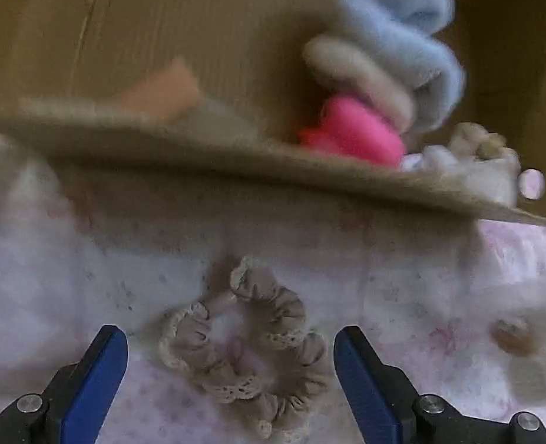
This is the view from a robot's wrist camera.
Operator: What's the depth of pixel x=82, y=166 in this frame?
Robot: 13.6 centimeters
Operator: Tell me whether pixel x=124, y=187 is closer to the camera than pixel x=442, y=283.
Robot: yes
Operator: Tell me how far into the scene pixel x=83, y=278 sits, measured from the camera.
Robot: 12.5 centimeters
